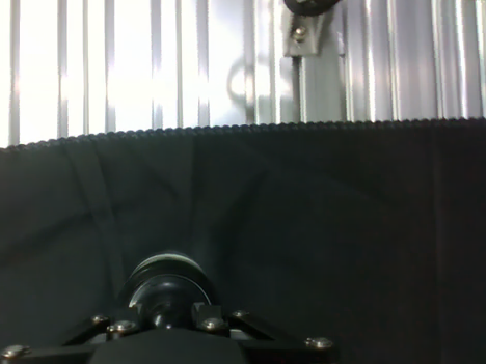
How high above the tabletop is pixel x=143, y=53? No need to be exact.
0.00 m
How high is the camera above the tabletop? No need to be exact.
0.39 m
